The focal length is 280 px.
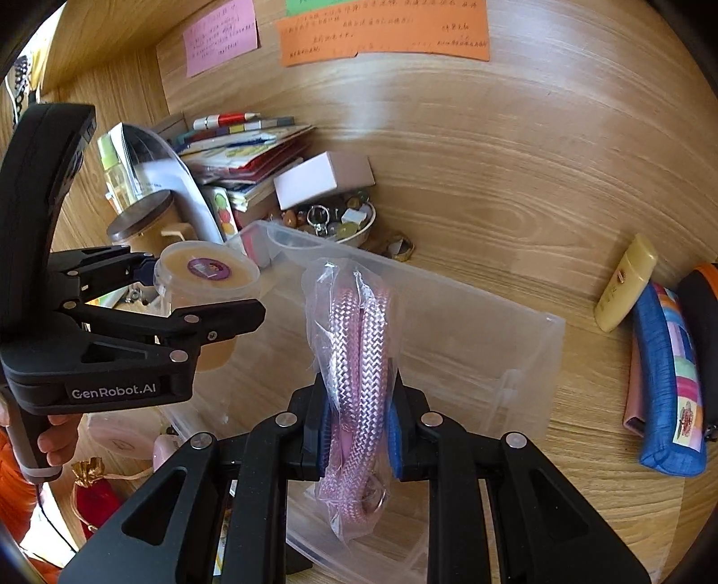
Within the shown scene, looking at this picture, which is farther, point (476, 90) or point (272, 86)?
point (272, 86)

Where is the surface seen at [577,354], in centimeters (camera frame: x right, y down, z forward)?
(20.3, 5.1, 18.8)

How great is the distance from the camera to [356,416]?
3.60 inches

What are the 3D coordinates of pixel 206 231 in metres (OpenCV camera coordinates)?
(-0.158, -0.071, 0.260)

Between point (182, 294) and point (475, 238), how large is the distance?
0.26 meters

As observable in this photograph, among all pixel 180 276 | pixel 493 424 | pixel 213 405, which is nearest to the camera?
pixel 180 276

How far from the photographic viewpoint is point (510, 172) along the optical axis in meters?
0.20

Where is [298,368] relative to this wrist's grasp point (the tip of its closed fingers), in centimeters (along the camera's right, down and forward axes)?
(-4.6, 2.0, 8.4)

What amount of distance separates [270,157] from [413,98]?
0.14 metres

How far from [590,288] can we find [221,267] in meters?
0.35

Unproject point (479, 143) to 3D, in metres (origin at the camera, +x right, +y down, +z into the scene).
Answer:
(0.111, -0.137, 0.200)

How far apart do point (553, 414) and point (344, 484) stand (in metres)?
0.17

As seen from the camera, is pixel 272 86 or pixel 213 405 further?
pixel 272 86

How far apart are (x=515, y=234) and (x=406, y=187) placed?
0.12 m

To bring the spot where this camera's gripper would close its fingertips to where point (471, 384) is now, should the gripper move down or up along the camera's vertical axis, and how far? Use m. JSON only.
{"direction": "down", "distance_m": 0.028}

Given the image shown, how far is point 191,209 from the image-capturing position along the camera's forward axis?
24.7cm

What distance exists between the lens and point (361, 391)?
92 mm

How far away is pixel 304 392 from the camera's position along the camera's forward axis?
0.09m

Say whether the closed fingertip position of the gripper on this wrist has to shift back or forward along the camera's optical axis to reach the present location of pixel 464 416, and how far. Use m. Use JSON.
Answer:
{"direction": "forward", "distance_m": 0.041}

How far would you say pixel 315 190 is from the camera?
227 millimetres

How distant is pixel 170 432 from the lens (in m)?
0.16

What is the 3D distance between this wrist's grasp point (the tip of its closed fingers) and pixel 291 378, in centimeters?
9.6

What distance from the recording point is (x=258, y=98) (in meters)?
0.25

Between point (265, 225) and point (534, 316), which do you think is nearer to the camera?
point (534, 316)

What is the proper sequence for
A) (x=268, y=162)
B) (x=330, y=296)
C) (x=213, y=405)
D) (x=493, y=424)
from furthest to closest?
(x=268, y=162) → (x=213, y=405) → (x=493, y=424) → (x=330, y=296)

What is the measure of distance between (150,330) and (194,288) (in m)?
0.04

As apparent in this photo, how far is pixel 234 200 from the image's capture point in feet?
0.76
